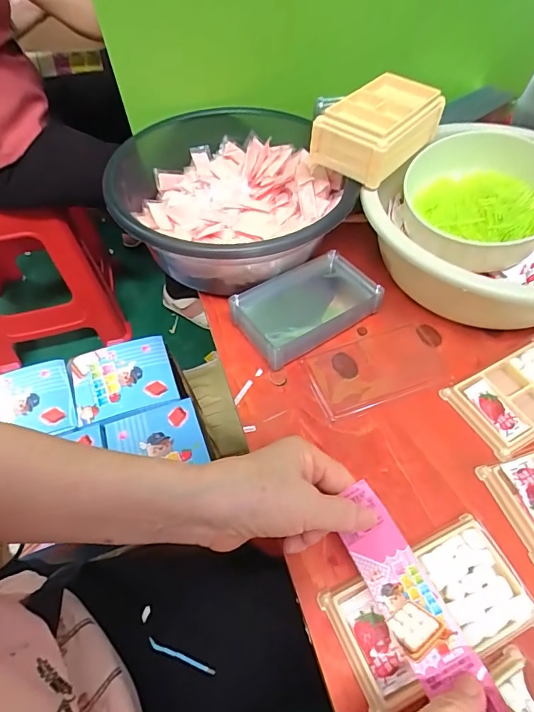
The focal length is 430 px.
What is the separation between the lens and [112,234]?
1.477 meters

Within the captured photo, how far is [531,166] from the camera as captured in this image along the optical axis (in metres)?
0.533

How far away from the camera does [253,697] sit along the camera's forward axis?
43.6 centimetres

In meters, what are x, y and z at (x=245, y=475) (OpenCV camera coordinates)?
(-0.013, 0.072, 0.261)

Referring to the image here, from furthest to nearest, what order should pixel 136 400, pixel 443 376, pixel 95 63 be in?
pixel 95 63 → pixel 136 400 → pixel 443 376

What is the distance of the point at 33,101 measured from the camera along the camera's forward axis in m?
0.829

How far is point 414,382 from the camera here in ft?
1.373

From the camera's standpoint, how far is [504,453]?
37.3 cm

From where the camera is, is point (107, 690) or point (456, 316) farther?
point (456, 316)

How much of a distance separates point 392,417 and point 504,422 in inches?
3.81

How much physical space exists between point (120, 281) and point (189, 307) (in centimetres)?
32.1

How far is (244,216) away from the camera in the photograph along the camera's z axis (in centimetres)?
51.0

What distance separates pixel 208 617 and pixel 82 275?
3.075ft

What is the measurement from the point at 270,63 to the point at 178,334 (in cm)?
89.1

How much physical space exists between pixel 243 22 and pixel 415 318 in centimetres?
34.3

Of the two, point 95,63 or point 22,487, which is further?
point 95,63

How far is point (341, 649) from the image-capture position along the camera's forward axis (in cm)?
29.8

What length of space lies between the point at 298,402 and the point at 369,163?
9.64 inches

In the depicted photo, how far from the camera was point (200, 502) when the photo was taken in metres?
0.253

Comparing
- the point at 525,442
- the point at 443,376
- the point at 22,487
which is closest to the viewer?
the point at 22,487

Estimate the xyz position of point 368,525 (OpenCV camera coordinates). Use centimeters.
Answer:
(7.0, 11.7, 29.8)

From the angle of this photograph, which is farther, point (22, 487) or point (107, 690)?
point (107, 690)

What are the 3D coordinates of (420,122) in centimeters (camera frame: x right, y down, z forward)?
(15.9, -24.2, 44.9)
